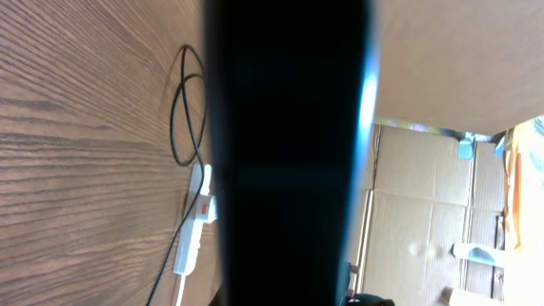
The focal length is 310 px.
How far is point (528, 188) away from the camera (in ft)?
3.029

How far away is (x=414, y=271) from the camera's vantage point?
3.009ft

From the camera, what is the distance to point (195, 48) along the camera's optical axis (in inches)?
19.51

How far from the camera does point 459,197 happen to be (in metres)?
0.935

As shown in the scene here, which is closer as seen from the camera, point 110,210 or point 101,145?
point 101,145

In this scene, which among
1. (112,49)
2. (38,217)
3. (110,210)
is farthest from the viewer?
(110,210)

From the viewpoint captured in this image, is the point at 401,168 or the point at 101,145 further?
the point at 401,168

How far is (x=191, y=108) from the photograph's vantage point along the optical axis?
525 mm

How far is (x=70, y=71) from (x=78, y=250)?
0.530 feet

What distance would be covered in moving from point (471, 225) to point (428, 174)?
0.643ft

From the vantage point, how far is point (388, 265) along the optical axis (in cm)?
92.4

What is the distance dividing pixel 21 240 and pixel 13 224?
0.053ft

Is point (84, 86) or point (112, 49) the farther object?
point (112, 49)

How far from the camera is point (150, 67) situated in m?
0.364

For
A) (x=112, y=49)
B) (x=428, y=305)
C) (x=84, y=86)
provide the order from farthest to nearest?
(x=428, y=305) → (x=112, y=49) → (x=84, y=86)

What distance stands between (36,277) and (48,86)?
0.489 ft

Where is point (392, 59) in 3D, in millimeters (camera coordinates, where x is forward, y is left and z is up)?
(602, -239, 184)

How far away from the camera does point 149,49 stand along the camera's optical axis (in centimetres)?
35.6

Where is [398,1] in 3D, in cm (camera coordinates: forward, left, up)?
(44.4, -18.6, 22.2)

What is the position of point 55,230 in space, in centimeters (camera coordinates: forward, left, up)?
(25.7, 17.7, -6.3)

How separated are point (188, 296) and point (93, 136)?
52.2 centimetres

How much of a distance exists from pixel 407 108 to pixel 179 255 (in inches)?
26.40

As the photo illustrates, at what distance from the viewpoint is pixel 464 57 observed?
1.793ft
